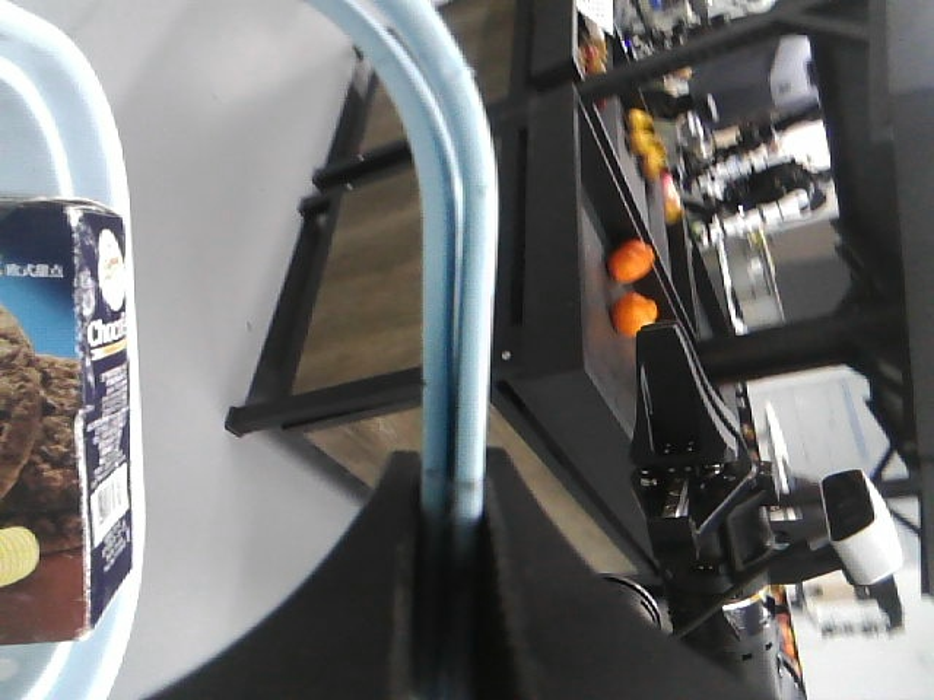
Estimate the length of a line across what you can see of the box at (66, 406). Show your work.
Real size ≈ 12.0 cm
Edge pixels: (66, 201), (66, 639)
Size in the image = 639 - 201 = 438 px
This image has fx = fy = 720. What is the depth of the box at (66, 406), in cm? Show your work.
Distance = focal length × real size / size in the image = 720 × 12.0 / 438 = 19.7 cm
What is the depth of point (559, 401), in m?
1.154
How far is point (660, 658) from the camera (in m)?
0.064
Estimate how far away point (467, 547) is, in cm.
9.8
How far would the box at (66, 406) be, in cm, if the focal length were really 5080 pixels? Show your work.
Distance = focal length × real size / size in the image = 5080 × 12.0 / 438 = 139.2 cm
